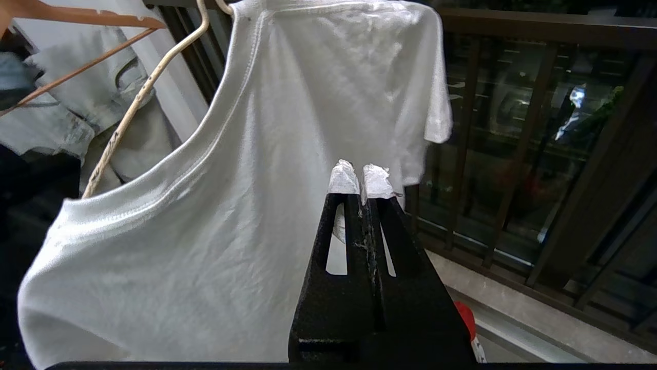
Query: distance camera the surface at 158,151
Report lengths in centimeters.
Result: 105.8 cm
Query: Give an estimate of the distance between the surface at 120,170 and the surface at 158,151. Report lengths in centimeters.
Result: 12.3 cm
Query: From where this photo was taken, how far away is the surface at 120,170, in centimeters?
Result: 98.7 cm
